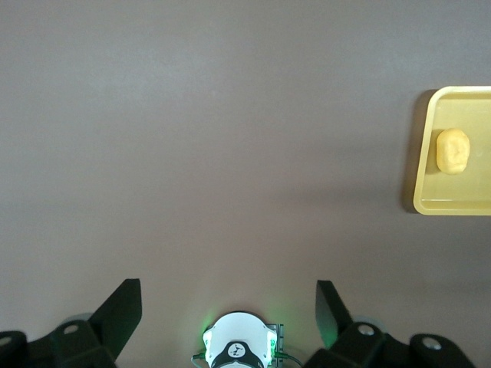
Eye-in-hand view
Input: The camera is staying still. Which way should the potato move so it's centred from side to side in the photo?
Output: left
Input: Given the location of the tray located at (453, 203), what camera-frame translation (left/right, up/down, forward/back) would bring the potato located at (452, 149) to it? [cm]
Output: 4.4 centimeters to the right / 10.9 centimeters down / 5.9 centimeters forward
